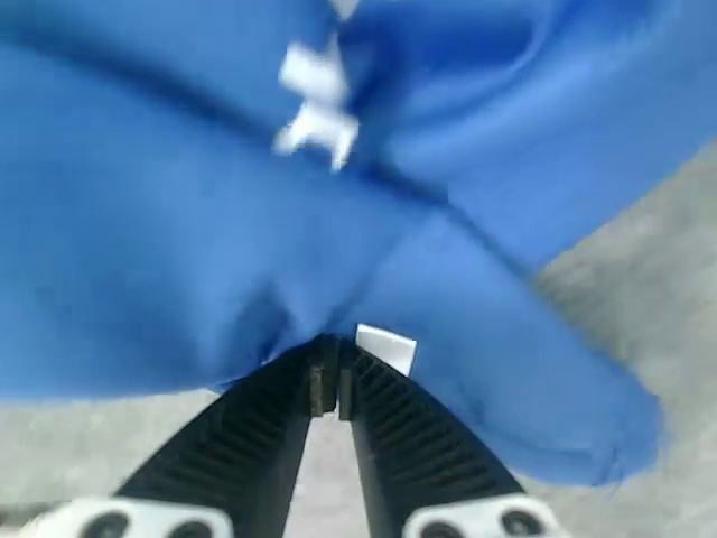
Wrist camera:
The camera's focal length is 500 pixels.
Q1. What's the distance from my viewpoint to the surface at column 676, row 358? No need to be exact.
A1. It's about 123 mm away.

Q2. What's the distance from my viewpoint to the surface at column 300, row 408? No need to be exact.
A2. It's about 110 mm away.

Q3. What's the distance from my viewpoint to the surface at column 328, row 427? No need to be exact.
A3. It's about 160 mm away.

